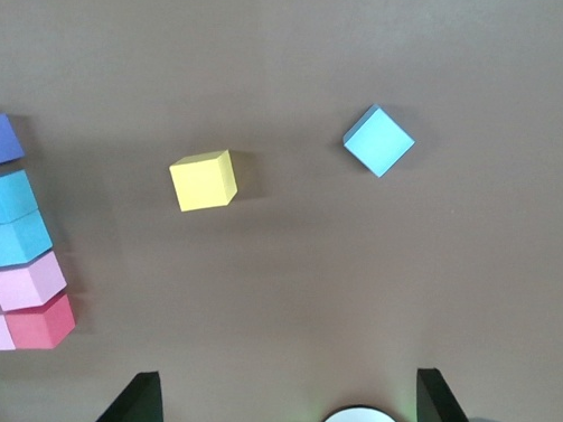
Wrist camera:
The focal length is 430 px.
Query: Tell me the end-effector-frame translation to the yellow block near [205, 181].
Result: 12.7 cm left, 6.3 cm up, 38.8 cm forward
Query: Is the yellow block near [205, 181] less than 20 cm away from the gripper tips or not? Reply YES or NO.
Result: NO
